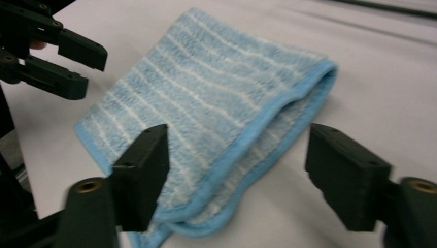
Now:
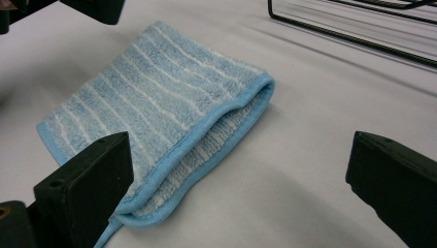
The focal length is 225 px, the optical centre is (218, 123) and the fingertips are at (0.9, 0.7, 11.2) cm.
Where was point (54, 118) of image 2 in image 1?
[89, 117]
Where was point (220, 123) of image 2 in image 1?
[275, 118]
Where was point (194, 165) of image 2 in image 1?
[248, 166]
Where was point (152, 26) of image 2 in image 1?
[185, 14]
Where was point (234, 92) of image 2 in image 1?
[290, 82]
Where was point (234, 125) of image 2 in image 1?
[291, 119]
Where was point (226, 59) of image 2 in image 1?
[274, 45]
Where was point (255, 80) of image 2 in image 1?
[314, 67]
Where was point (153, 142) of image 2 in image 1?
[203, 141]
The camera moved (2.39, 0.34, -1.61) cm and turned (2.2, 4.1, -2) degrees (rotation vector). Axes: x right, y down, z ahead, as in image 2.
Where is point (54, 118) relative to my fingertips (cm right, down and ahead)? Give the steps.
In image 1: (89, 117)
Lens distortion: small, but the shift is too small to rely on once the turn is undone
Estimated depth: about 22.1 cm
Right of the camera: about -16.3 cm
Down from the camera: about -0.5 cm
Offset = (right, down, depth) - fingertips = (-16.3, -0.5, 22.1) - (0.9, 0.7, 11.2) = (-17.2, -1.2, 10.9) cm
Between the fingers? no
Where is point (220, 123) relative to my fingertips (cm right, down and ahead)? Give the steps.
In image 1: (275, 118)
Lens distortion: small
With the camera's turn undone = (275, 118) rotated by (-2.2, -4.1, 2) degrees = (258, 128)
Disparity in x = 258 - 220 = 38 px
Pixels from centre = 258 - 218 = 40 px
Depth = (focal length * move right - pixels from centre * move ahead) / disparity = (225 * 2.39 - 40 * (-1.61)) / 38 = (537.75 - (-64.4)) / 38 = 602.15 / 38 = 15.8 cm
Right of the camera = (x - centre x) * depth / focal length = (220 - 218) * 15.8 / 225 = 0.1 cm
Down from the camera = (y - centre y) * depth / focal length = (123 - 123) * 15.8 / 225 = 0.0 cm
Offset = (right, down, depth) - fingertips = (0.1, 0.0, 15.8) - (0.9, 0.7, 11.2) = (-0.8, -0.7, 4.6) cm
Between the fingers? no
